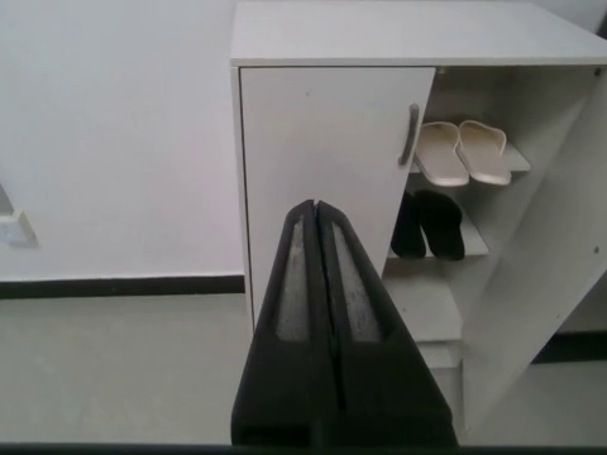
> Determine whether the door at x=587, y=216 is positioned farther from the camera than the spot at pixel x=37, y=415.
No
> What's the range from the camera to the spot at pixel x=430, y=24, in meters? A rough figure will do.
0.62 m
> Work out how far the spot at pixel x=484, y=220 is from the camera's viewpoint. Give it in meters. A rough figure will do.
0.90 m
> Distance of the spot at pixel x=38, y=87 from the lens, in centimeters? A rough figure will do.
77 cm
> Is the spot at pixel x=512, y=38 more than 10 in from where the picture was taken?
Yes
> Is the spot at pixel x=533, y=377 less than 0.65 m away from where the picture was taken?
No
